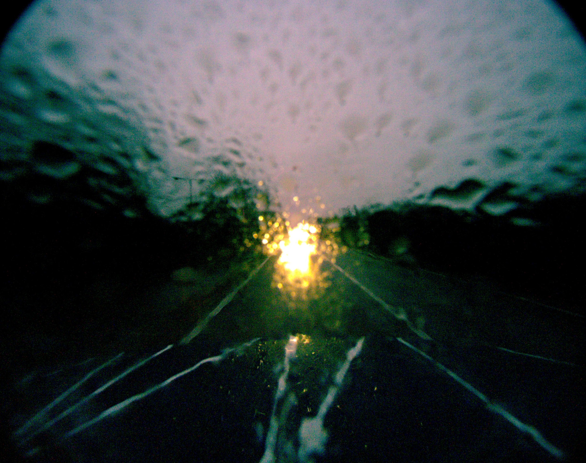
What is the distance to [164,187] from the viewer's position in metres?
15.4

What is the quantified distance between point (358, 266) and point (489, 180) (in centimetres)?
2059

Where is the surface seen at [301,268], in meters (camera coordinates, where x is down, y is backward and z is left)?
(1.57, -9.48, -0.36)

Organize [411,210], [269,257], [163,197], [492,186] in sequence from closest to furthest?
[269,257] → [163,197] → [492,186] → [411,210]

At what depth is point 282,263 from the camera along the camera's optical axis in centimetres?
1079

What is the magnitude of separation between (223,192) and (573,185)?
59862mm

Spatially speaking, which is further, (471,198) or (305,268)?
(471,198)

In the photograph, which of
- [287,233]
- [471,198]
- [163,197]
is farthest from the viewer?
[287,233]

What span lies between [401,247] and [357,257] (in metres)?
7.21

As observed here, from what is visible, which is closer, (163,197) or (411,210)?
(163,197)

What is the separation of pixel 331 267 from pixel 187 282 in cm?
598

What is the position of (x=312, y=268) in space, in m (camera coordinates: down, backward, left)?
(1.57, -9.33, -0.83)

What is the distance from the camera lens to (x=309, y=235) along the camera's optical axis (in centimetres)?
4782

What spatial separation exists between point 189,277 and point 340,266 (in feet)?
22.2

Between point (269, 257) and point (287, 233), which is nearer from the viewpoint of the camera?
point (269, 257)

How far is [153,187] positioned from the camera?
18.2 metres

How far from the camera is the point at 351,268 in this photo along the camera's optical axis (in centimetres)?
910

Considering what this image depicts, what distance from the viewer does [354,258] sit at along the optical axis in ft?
41.8

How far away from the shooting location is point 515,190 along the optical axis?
21778mm

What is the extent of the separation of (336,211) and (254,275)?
635 centimetres

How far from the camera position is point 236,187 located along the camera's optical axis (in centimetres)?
6156

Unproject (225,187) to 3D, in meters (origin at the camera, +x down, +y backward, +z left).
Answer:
(-12.90, -57.95, 19.26)

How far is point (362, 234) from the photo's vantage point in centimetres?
2924
